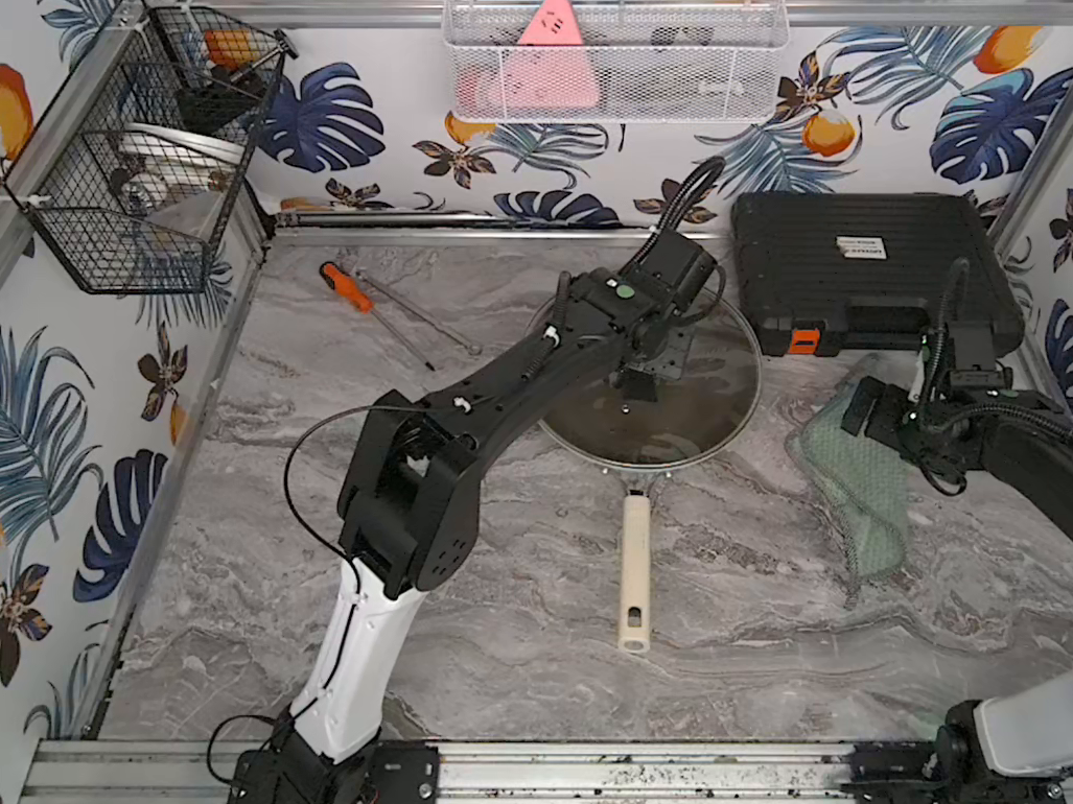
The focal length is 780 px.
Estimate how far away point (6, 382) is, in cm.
74.2
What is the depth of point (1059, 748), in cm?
56.1
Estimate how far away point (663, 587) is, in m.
0.896
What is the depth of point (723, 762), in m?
0.788
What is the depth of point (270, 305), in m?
1.160
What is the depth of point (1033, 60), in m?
1.030
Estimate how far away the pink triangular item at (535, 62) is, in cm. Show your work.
Real size ≈ 10.7 cm
Edge pixels: (535, 15), (535, 110)
Apparent size = 110 - 15 = 95 px
Depth = focal length × real size / apparent size = 780 × 10.7 / 95 = 87.9 cm
